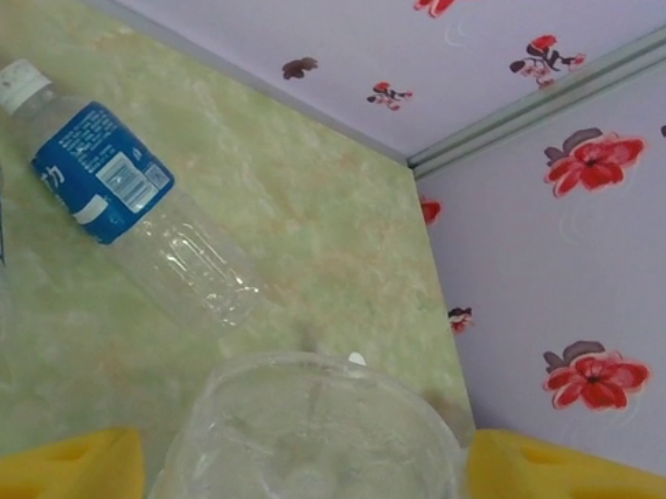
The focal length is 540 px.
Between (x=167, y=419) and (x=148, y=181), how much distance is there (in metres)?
0.156

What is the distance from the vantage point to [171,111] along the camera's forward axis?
44.9cm

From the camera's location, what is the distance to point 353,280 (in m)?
0.577

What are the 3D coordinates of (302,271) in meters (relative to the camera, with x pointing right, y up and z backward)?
(-0.030, -0.021, -0.514)

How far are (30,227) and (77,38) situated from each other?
0.544ft

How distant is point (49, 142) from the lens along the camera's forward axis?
0.294 m

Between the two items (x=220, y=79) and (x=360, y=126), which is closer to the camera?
(x=220, y=79)

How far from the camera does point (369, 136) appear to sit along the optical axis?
746 millimetres

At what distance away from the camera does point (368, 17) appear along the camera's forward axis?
0.550 meters

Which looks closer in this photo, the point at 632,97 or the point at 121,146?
the point at 121,146

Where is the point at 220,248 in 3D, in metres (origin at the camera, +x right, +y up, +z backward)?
(-0.093, 0.001, -0.441)

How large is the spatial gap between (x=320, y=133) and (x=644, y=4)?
0.387 meters

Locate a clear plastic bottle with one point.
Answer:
[312,461]

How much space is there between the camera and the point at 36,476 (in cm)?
6.5

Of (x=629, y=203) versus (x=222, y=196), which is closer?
(x=222, y=196)

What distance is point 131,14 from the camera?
1.506ft

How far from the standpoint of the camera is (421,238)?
0.748 meters

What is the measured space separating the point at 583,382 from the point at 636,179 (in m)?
0.257
